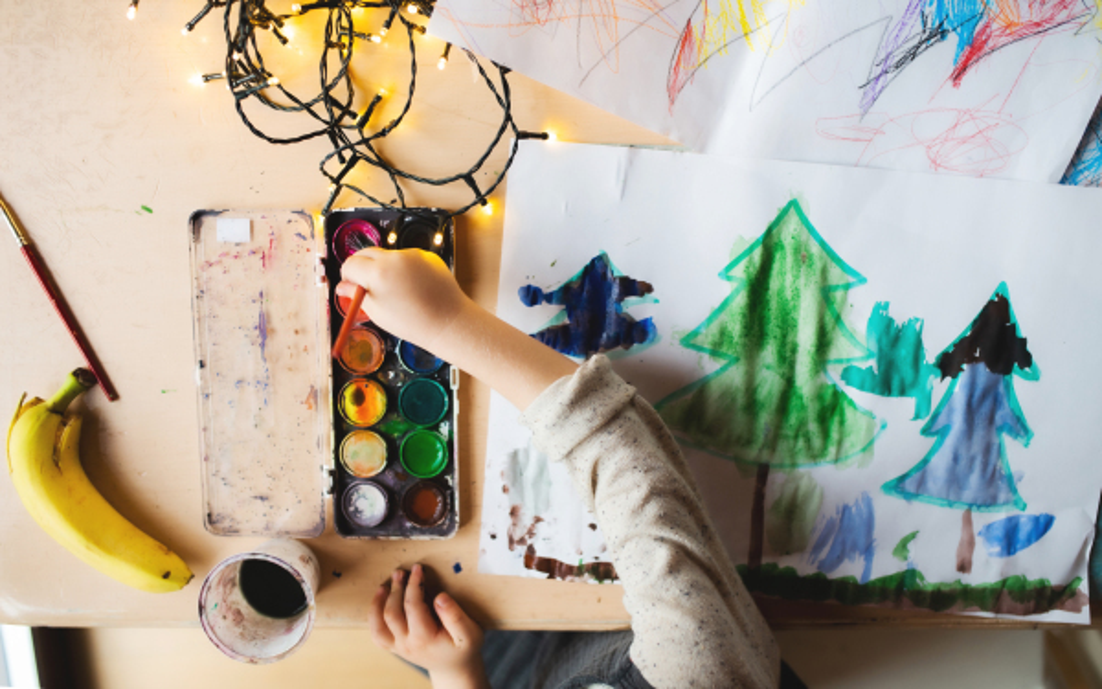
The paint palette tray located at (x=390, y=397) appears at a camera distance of 18.4 inches.
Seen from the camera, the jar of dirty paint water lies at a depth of 18.6 inches.
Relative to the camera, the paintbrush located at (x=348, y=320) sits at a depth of 16.7 inches.
